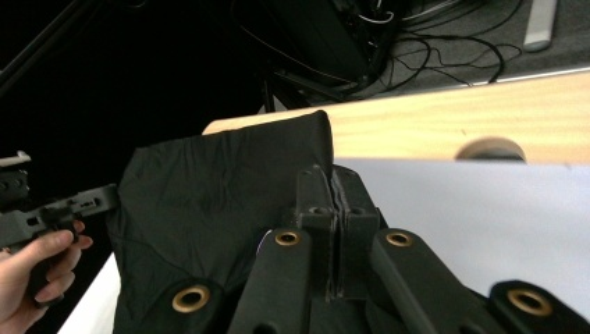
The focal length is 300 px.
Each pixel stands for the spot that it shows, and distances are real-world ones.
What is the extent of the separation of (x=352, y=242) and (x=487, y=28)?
1.419 metres

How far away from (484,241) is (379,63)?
1.299 m

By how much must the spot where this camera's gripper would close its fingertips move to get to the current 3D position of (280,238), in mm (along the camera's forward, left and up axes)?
(-43, 12, -10)

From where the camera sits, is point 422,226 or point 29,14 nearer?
point 422,226

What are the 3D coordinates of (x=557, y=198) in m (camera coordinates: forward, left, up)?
(0.180, -0.157, -0.019)

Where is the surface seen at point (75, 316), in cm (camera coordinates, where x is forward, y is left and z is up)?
(50.2, 36.6, -25.1)

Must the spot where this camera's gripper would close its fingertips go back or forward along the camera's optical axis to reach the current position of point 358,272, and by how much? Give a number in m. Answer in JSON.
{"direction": "back", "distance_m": 0.034}

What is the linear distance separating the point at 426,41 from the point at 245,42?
803 millimetres

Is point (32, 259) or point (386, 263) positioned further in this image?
point (32, 259)

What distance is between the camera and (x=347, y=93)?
1.452 metres

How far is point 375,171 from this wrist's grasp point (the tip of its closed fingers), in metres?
0.181

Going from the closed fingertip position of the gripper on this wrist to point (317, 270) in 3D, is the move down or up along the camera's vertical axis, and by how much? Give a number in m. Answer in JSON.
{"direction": "down", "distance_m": 0.021}

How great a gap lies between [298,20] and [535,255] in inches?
50.54

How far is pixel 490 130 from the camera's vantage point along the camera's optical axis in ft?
0.834

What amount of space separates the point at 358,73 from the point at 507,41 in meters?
0.561

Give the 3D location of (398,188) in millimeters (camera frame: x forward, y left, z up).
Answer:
(254, -88, -18)

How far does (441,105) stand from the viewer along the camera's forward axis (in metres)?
0.300

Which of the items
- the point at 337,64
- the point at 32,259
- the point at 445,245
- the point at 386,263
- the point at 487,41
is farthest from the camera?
the point at 337,64

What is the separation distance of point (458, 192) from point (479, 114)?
93 mm

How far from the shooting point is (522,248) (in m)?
0.177

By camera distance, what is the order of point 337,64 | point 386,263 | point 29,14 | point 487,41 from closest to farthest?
point 386,263 < point 29,14 < point 487,41 < point 337,64

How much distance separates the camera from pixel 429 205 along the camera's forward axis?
0.229 m

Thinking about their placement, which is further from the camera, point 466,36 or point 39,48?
point 466,36

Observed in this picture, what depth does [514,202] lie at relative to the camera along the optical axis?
0.193 m

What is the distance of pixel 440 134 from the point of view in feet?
0.926

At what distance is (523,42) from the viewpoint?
103.1 cm

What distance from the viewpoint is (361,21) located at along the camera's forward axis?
4.222ft
